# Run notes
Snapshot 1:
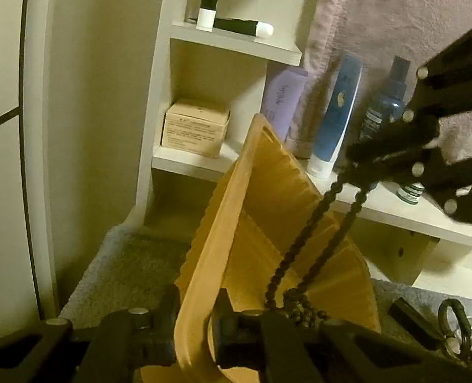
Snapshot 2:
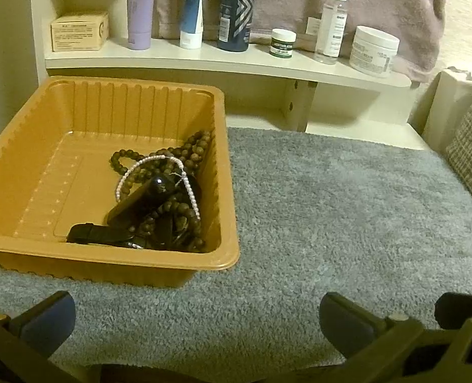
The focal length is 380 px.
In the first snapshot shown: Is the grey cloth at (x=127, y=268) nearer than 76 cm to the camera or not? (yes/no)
yes
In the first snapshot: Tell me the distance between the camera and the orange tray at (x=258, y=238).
about 35.9 cm
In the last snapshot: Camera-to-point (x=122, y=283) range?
about 27.7 cm
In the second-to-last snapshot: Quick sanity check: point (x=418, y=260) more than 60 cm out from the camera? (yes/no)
no
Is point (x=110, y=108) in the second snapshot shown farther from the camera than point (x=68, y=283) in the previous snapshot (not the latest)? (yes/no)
no
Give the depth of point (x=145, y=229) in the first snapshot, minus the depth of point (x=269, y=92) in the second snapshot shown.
-14.9 cm
